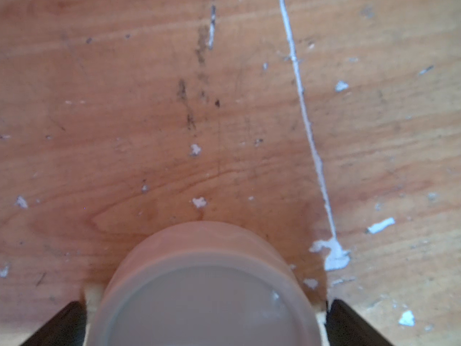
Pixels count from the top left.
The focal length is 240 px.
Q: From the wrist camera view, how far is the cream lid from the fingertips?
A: 0.7 in
